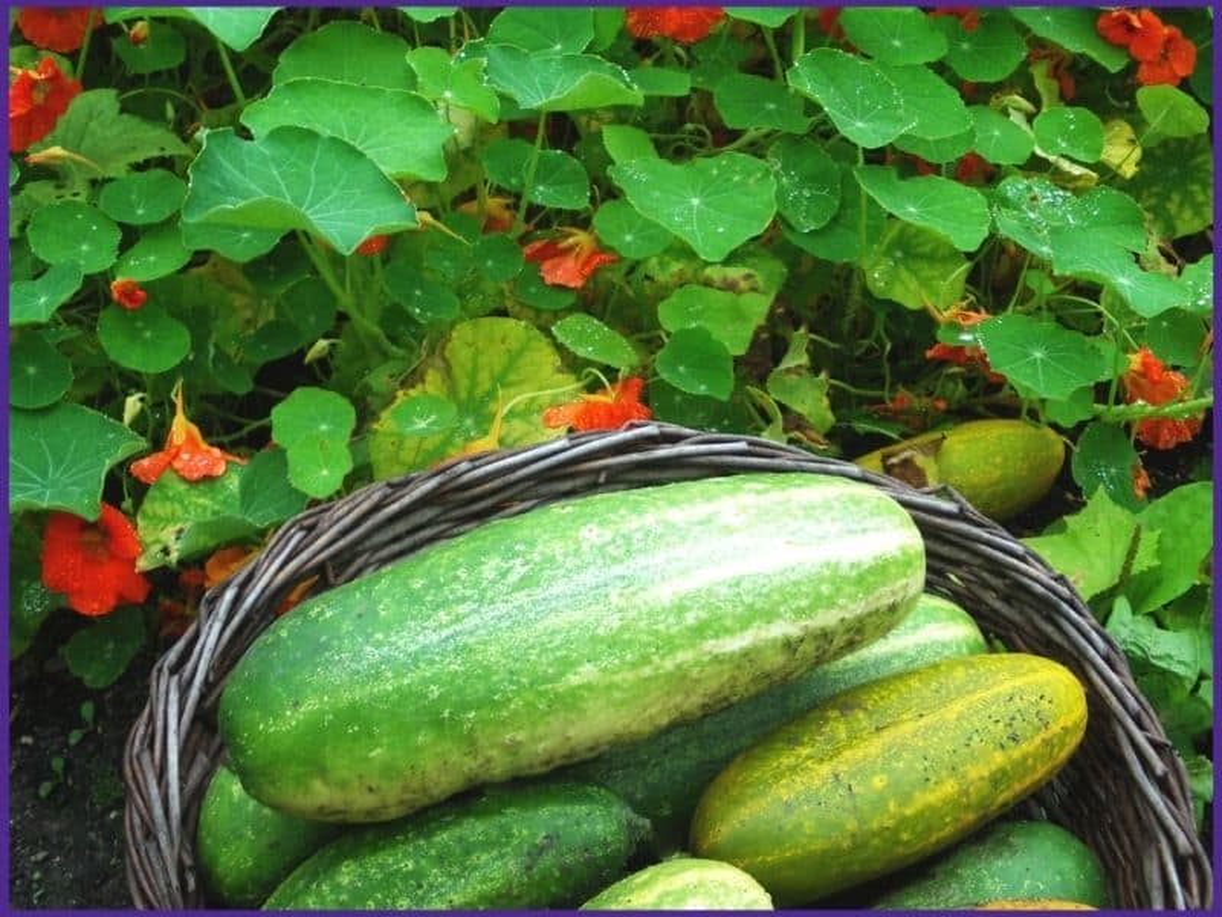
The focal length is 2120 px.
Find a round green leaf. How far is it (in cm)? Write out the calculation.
Location: (703, 199)
Edges: (611, 178), (775, 211)
Size in pixels = √((775 − 611)² + (211 − 178)²) = 167 px
Actual size ≈ 8.2 cm
Depth = focal length × actual size / size in pixels = 2120 × 8.2 / 167 = 104.1 cm
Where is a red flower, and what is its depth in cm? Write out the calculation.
Location: (93, 561)
Edges: (48, 517), (142, 601)
Size in pixels = √((142 − 48)² + (601 − 517)²) = 126 px
Actual size ≈ 6.1 cm
Depth = focal length × actual size / size in pixels = 2120 × 6.1 / 126 = 102.6 cm
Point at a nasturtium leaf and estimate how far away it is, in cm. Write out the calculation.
Location: (295, 188)
Edges: (191, 170), (414, 210)
Size in pixels = √((414 − 191)² + (210 − 170)²) = 227 px
Actual size ≈ 10.0 cm
Depth = focal length × actual size / size in pixels = 2120 × 10.0 / 227 = 93.4 cm
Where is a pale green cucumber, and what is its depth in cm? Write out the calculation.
Location: (561, 639)
Edges: (225, 737), (915, 529)
Size in pixels = √((915 − 225)² + (737 − 529)²) = 721 px
Actual size ≈ 28.1 cm
Depth = focal length × actual size / size in pixels = 2120 × 28.1 / 721 = 82.6 cm
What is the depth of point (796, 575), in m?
0.84
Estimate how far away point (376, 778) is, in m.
0.81
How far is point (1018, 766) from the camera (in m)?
0.84
